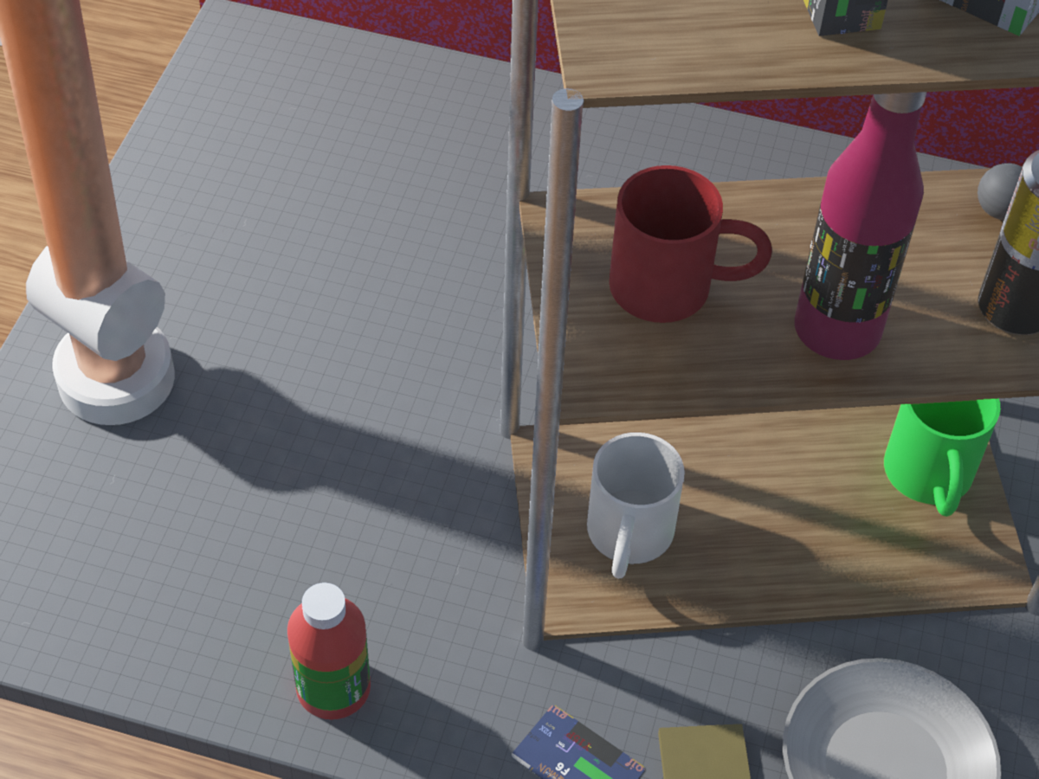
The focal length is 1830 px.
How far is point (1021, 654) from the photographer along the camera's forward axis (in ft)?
4.673

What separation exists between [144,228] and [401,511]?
1.278 ft

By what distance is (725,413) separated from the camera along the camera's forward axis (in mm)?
1199

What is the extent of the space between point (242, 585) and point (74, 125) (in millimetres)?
385

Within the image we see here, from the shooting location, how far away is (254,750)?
1360 millimetres

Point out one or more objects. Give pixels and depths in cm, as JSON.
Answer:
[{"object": "mug", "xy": [634, 482], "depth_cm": 148.5}, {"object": "ball", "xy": [998, 189], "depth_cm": 127.4}]

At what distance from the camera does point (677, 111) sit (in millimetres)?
1773

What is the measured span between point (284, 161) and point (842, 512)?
0.621 m

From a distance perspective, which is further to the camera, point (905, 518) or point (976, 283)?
point (905, 518)

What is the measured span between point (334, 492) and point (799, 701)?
1.349ft

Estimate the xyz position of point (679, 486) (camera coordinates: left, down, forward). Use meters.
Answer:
(-0.123, 0.075, 1.405)

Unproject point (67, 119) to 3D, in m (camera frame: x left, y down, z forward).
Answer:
(0.317, -0.189, 1.285)

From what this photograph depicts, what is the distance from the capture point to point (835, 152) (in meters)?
1.745

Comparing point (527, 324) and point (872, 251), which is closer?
point (872, 251)

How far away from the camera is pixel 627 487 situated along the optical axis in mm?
1491

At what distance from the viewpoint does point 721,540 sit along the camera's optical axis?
1.472 metres

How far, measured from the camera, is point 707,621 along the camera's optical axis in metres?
1.427

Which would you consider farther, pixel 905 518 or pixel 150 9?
pixel 150 9
